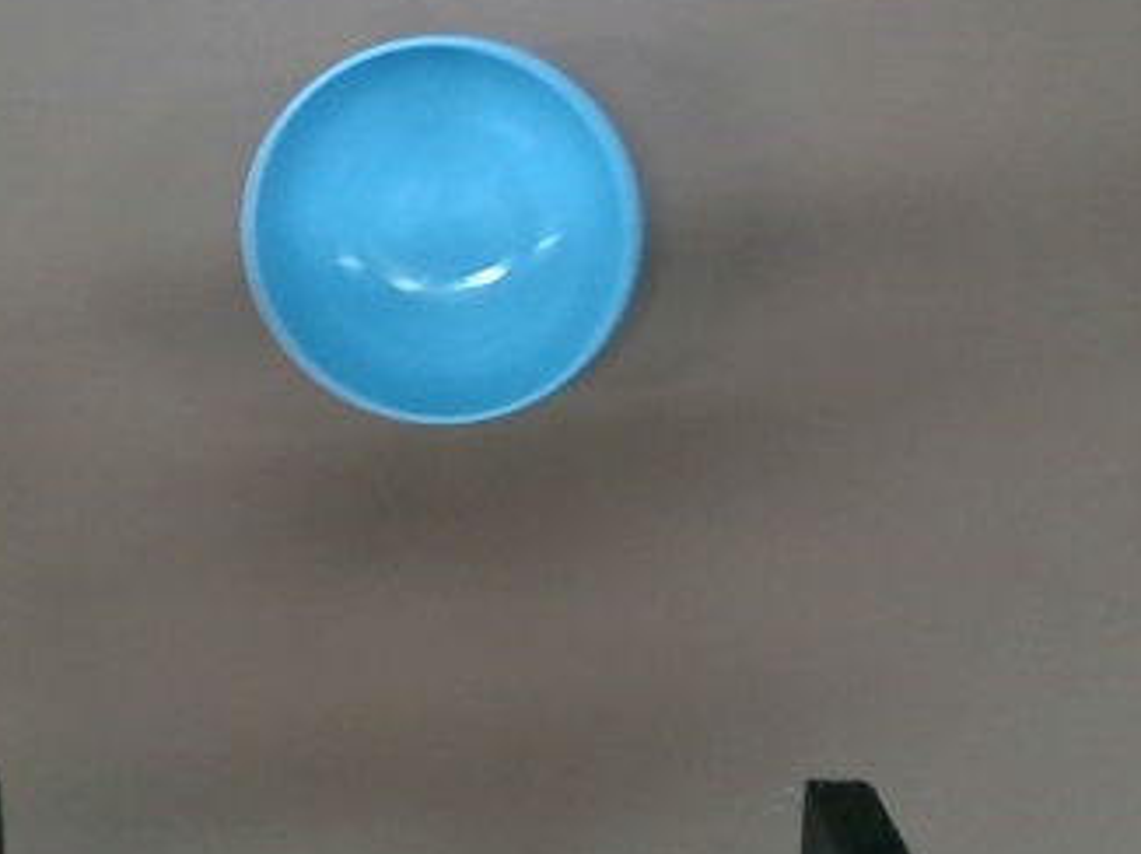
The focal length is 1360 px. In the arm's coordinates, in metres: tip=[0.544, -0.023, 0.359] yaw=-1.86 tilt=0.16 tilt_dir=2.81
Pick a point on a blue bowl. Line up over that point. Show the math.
Blue bowl: at (439, 211)
Going straight down, the gripper lands at: (471, 226)
Gap right in the image: about -0.012 m
Gap up in the image: about 0.006 m
Image right, in the arm's axes = (cos(yaw), sin(yaw)) = (cos(-1.86), sin(-1.86)) = (-0.285, -0.958)
Image up, in the arm's axes = (-sin(yaw), cos(yaw)) = (0.958, -0.285)
Move = gap right * image right + gap up * image up = -0.012 * (-0.285, -0.958) + 0.006 * (0.958, -0.285) = (0.009, 0.010) m
Target = tip + move = (0.544, -0.023) + (0.009, 0.010) = (0.553, -0.013) m
Length of the move = sqrt(0.009^2 + 0.010^2) = 0.013 m
Lined up before moving (within 0.02 m)? 0.013 < 0.02, so yes
